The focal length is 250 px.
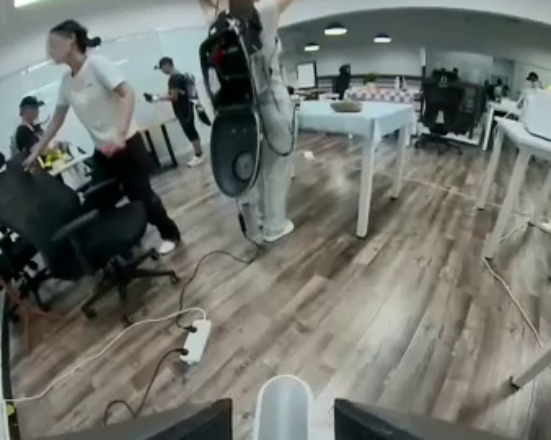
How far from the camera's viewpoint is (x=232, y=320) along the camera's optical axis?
1134 mm

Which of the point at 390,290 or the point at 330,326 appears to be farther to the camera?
the point at 390,290

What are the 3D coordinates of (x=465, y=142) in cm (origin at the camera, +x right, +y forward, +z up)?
(293.7, 341.2, 137.5)

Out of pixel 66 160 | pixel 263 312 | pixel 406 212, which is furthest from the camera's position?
pixel 66 160

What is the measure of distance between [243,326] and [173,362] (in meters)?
0.374

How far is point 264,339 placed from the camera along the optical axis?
1.011 meters

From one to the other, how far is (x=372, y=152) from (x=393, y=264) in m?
0.634

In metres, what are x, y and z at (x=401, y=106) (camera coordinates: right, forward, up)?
(0.831, 1.573, 0.799)

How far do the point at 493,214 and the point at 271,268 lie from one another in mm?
1872

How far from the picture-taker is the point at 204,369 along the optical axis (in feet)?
2.990

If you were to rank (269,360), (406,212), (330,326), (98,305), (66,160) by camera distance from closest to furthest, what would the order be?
(269,360)
(330,326)
(98,305)
(406,212)
(66,160)

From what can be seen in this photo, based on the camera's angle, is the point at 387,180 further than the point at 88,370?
Yes

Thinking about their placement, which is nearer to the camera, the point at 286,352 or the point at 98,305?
the point at 286,352

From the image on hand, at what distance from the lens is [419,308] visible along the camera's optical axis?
102.8cm

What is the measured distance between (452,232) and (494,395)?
1160mm

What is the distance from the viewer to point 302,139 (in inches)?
165.73

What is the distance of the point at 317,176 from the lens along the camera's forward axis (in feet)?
8.577

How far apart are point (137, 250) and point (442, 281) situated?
2.161 metres

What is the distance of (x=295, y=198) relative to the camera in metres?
2.233

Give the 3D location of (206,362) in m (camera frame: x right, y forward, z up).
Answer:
(-0.314, 0.940, -0.612)

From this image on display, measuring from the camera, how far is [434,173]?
2.460m

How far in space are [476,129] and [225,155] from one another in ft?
15.503

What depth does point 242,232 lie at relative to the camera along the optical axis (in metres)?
1.806
